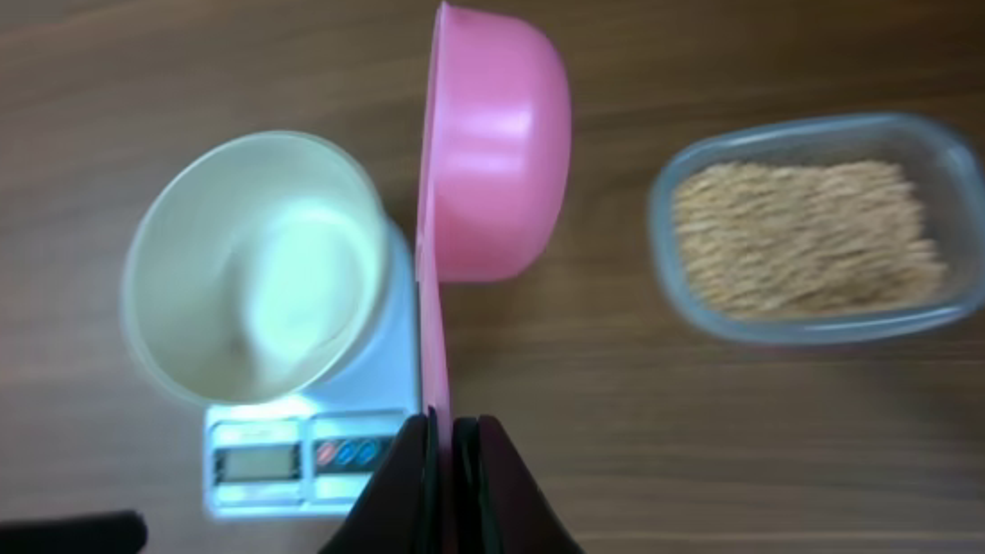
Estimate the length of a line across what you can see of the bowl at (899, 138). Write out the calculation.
Real size ≈ 12.3 cm
Opposite edges: (813, 118), (845, 342)
Size in pixels = √((845 − 813)² + (342 − 118)²) = 226 px
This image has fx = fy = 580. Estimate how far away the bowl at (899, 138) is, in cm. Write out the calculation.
Depth = focal length × real size / size in pixels = 580 × 12.3 / 226 = 31.6 cm
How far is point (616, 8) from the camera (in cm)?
45.9
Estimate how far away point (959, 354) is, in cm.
33.4
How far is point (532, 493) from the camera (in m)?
0.07
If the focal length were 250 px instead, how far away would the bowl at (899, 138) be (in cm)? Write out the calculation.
Depth = focal length × real size / size in pixels = 250 × 12.3 / 226 = 13.6 cm
